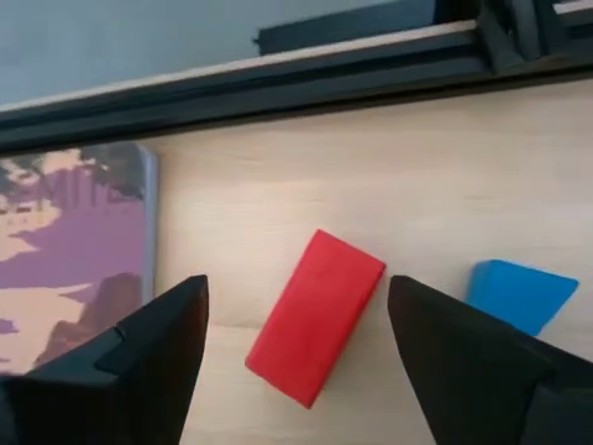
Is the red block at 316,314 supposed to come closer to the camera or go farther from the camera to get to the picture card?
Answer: Farther
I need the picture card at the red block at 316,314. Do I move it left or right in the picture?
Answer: Right
